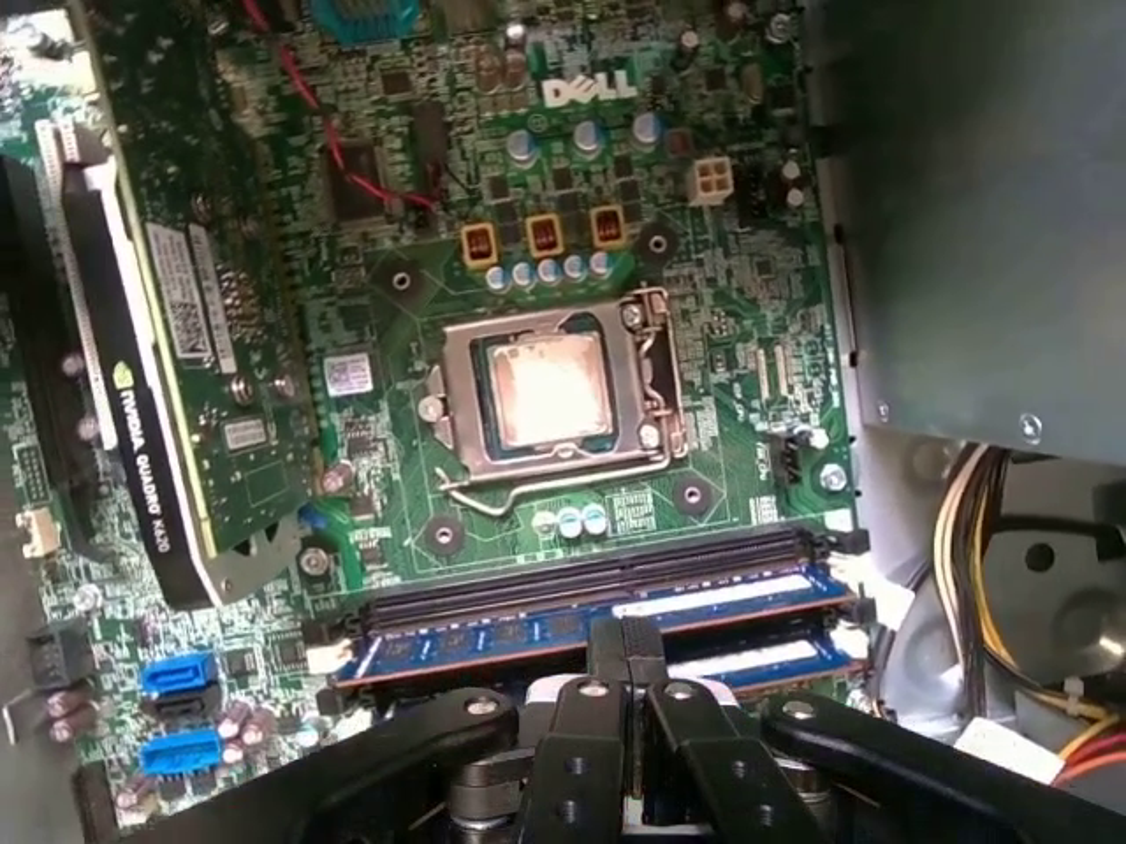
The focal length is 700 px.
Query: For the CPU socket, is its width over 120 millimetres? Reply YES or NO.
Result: NO
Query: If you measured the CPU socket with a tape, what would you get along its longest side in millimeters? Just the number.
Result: 73
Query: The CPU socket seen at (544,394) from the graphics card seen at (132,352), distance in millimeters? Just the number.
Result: 103
